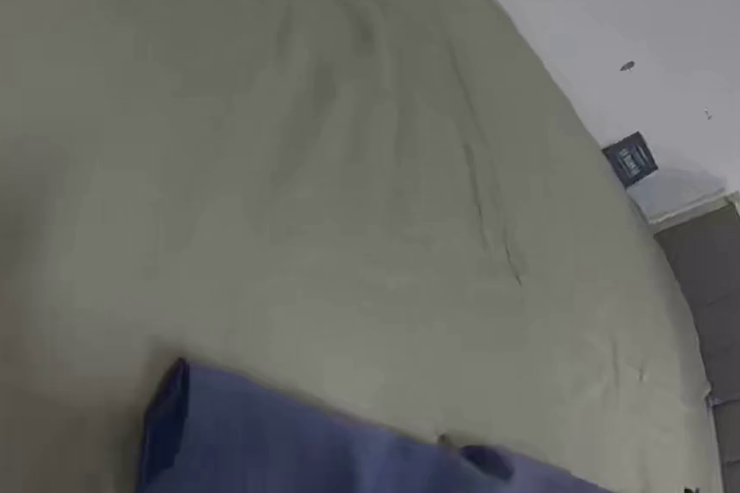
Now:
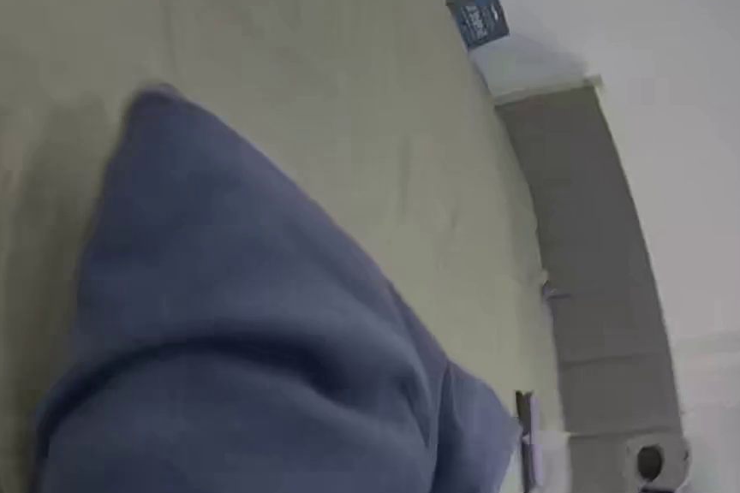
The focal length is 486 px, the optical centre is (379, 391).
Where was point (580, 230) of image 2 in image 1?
[734, 342]
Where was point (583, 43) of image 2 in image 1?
[720, 165]
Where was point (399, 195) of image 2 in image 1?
[612, 375]
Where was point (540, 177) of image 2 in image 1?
[697, 297]
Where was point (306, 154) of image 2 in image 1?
[581, 377]
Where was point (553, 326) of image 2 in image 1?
[716, 430]
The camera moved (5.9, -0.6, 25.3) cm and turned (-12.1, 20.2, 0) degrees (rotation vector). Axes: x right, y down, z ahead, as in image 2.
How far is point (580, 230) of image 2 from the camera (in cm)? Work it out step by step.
In image 1: (734, 342)
Lens distortion: too large to triangulate
Depth ≈ 107.8 cm
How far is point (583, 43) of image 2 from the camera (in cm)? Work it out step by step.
In image 1: (720, 165)
Lens distortion: too large to triangulate
Depth ≈ 104.7 cm
